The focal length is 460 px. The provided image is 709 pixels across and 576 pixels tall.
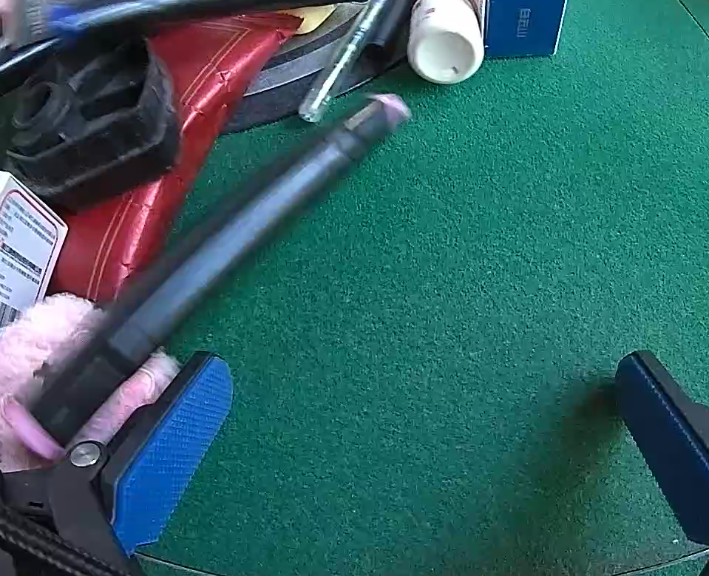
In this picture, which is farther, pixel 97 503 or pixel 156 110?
pixel 156 110

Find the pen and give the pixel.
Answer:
[237, 230]

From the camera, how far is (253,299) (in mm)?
133

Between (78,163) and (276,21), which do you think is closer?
(78,163)

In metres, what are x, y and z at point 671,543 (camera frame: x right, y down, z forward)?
(0.078, 0.071, 0.084)

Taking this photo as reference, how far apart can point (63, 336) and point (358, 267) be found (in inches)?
3.28

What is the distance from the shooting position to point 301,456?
0.368ft

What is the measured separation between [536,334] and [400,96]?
0.10 m

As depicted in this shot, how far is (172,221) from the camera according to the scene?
14.7cm

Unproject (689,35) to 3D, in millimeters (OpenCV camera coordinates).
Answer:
(174, -131, 165)

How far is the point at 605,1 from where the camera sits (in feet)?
0.60

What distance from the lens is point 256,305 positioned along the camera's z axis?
13.2cm

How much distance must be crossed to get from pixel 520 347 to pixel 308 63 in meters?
0.14

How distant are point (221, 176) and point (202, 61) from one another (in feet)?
0.14

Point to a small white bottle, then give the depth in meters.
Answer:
(443, 35), 0.139 meters

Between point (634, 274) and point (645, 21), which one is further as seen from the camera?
point (645, 21)

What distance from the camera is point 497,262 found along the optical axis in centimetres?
12.7

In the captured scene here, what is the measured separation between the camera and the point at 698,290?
11.2 centimetres

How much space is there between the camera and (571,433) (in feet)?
0.34
